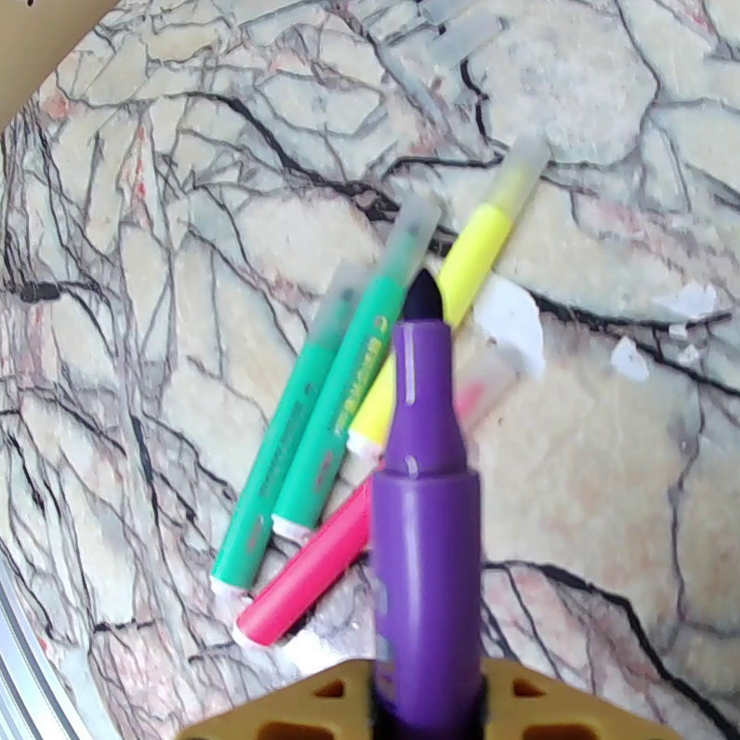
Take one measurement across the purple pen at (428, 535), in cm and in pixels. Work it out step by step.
Real span ≈ 1.3 cm
Edge pixels: (371, 535), (480, 535)
Span in pixels = 480 − 371 = 109 px
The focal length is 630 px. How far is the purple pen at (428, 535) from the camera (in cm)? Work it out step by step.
Depth = focal length × real span / span in pixels = 630 × 1.3 / 109 = 7.5 cm
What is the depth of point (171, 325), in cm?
26.9
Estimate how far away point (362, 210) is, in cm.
25.8
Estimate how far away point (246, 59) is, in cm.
33.6
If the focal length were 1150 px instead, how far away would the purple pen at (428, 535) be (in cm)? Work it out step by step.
Depth = focal length × real span / span in pixels = 1150 × 1.3 / 109 = 13.7 cm
